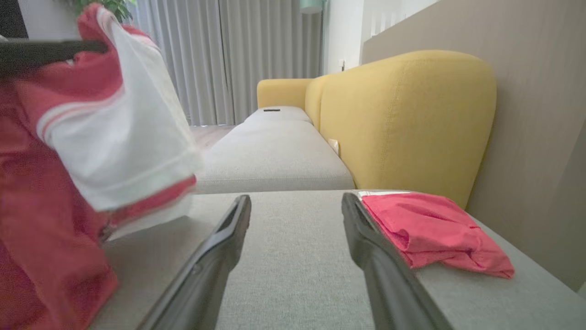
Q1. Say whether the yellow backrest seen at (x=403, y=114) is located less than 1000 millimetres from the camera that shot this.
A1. yes

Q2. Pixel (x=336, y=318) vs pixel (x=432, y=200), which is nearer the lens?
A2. Pretty sure it's pixel (x=336, y=318).

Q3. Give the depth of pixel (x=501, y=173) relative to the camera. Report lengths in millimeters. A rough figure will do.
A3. Estimated at 569 millimetres.

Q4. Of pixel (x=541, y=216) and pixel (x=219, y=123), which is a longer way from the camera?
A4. The farther one is pixel (x=219, y=123).

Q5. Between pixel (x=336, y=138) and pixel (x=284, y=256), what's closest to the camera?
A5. It looks like pixel (x=284, y=256) is nearer.

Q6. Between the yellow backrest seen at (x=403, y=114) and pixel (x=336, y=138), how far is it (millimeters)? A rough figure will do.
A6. They're about 522 millimetres apart.

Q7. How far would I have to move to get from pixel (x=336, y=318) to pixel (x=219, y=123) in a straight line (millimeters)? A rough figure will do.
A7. 4027 millimetres

